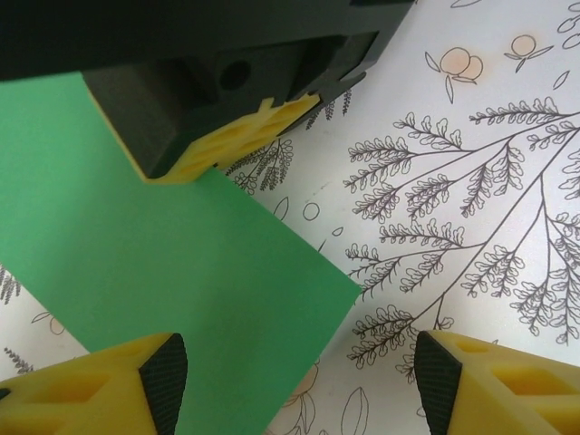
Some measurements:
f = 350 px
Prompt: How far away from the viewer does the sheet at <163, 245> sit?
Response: 5.0 inches

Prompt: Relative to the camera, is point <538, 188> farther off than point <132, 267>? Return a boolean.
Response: false

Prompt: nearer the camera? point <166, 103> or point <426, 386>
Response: point <166, 103>

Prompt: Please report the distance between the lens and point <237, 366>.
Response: 4.7 inches

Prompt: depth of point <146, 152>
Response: 3.1 inches

